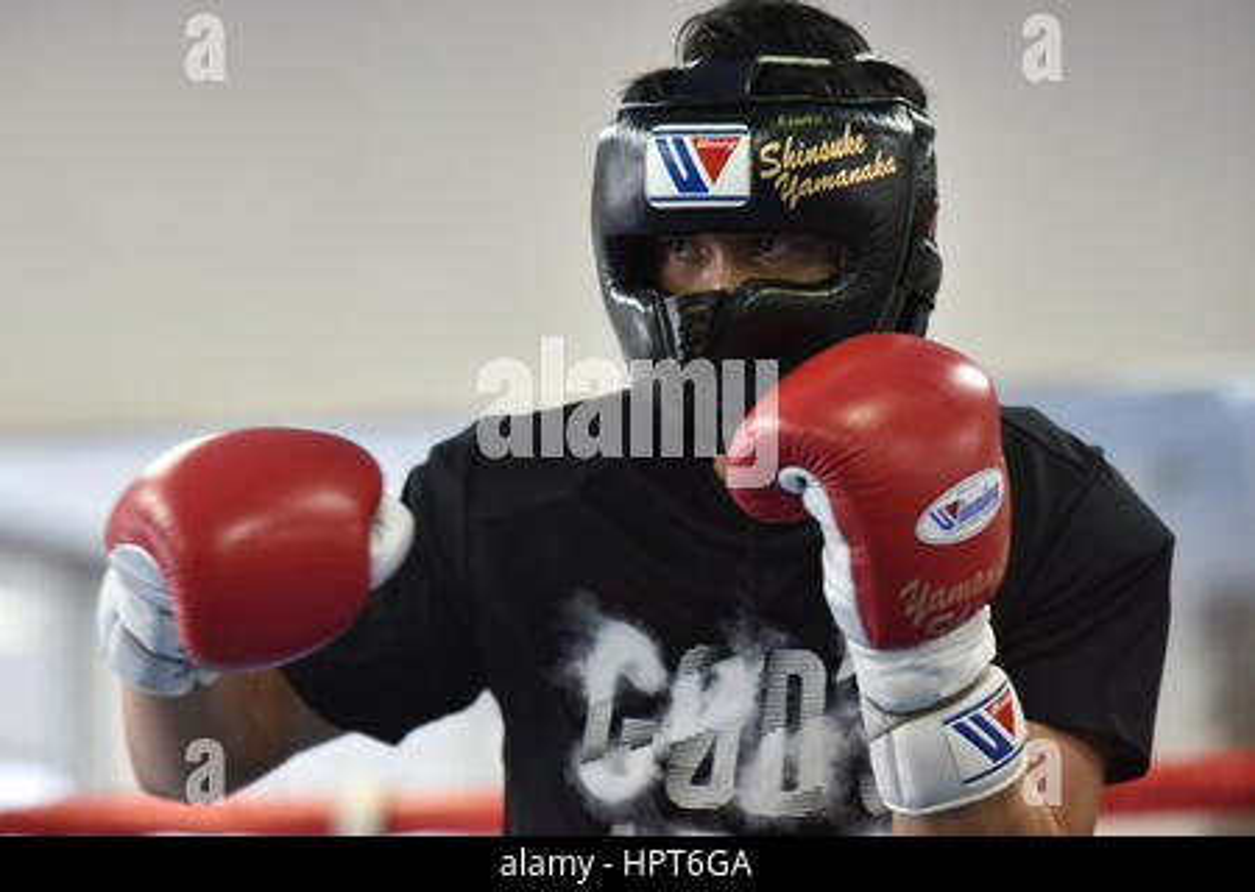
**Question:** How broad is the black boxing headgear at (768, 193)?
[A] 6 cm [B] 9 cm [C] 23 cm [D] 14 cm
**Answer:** [C]

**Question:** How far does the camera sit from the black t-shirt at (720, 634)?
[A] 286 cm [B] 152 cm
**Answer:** [B]

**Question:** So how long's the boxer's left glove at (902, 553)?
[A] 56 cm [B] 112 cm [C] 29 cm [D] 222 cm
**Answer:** [C]

